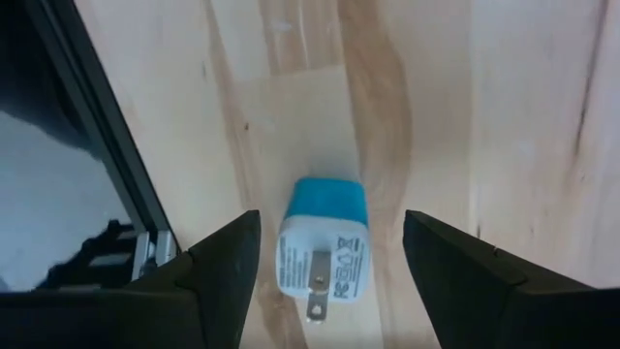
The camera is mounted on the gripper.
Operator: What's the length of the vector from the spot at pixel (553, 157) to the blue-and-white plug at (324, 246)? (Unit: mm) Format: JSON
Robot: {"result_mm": 93}
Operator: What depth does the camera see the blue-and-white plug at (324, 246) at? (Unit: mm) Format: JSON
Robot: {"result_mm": 104}
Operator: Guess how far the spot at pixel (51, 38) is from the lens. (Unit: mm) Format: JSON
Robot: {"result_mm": 124}
